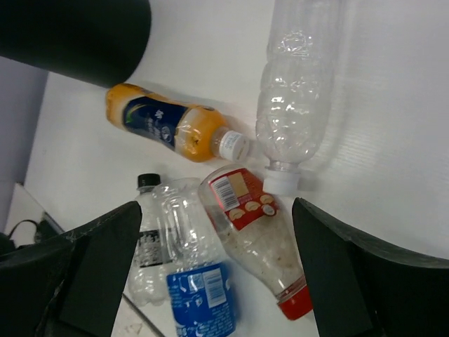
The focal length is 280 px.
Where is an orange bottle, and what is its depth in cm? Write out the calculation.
Pixel: (193, 130)
Opposite edges: (170, 148), (183, 102)
Span in pixels = √((183 − 170)² + (148 − 102)²) = 48 px
True span ≈ 5.1 cm
Distance = focal length × true span / span in pixels = 280 × 5.1 / 48 = 29.8 cm
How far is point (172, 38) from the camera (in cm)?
39.6
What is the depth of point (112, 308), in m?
0.113
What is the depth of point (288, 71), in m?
0.230
